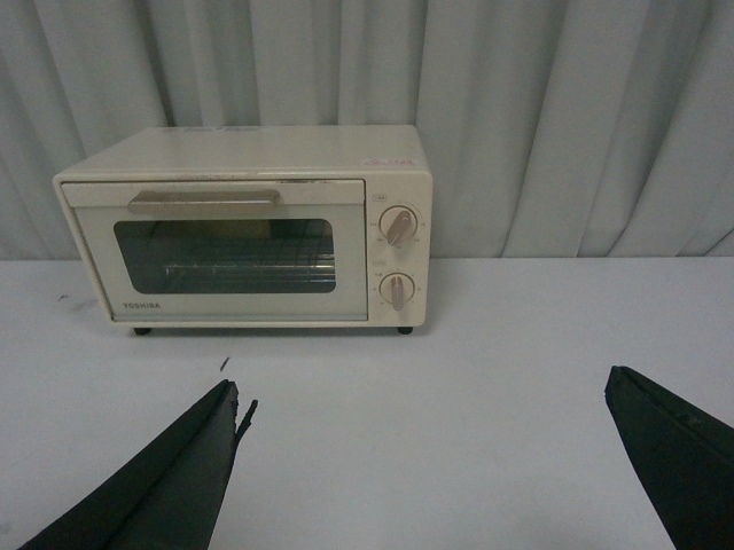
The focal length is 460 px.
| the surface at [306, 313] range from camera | 50 centimetres. |
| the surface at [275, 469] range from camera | 38 centimetres. |
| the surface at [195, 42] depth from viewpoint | 50 centimetres. |
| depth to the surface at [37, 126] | 58 centimetres. |
